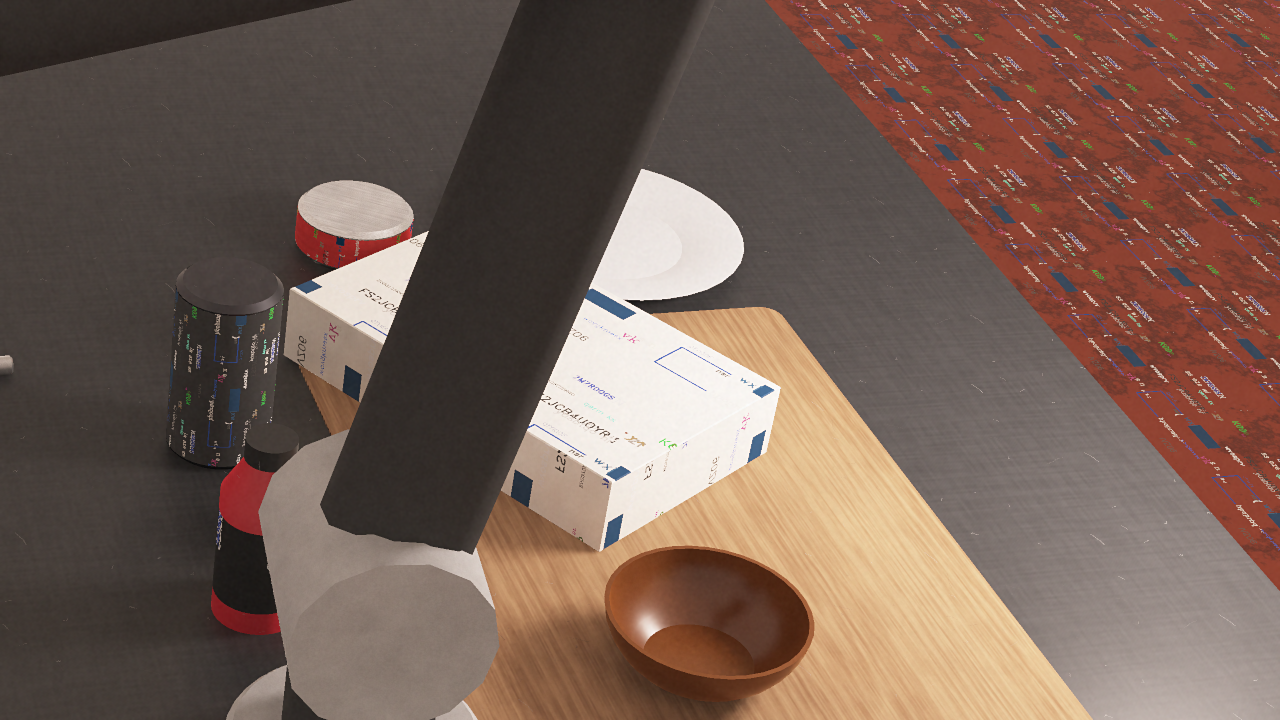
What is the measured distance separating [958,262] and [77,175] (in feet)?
2.257

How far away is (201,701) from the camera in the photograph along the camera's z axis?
134.6 cm

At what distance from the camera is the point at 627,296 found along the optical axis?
176.9 centimetres

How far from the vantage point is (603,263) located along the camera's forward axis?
1824 mm

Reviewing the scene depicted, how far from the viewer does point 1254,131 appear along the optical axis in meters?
4.082

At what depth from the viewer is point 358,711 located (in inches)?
47.52

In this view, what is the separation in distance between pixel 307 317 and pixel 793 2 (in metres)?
2.729

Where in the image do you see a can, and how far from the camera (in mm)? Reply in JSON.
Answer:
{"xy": [350, 222], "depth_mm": 1757}

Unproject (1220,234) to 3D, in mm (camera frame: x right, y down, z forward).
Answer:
(894, -193, 3730)

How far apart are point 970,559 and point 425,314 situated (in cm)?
56.7

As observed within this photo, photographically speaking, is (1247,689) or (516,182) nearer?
(516,182)

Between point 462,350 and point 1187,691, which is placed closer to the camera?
point 462,350

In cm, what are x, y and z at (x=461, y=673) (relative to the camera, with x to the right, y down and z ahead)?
(-8.9, 15.7, 121.0)

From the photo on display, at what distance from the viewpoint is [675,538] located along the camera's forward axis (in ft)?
5.071

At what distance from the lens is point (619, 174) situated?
3.603 ft

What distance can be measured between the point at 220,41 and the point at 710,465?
70.4cm

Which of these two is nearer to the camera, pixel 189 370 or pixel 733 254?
pixel 189 370

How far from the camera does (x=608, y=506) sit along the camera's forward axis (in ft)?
4.926
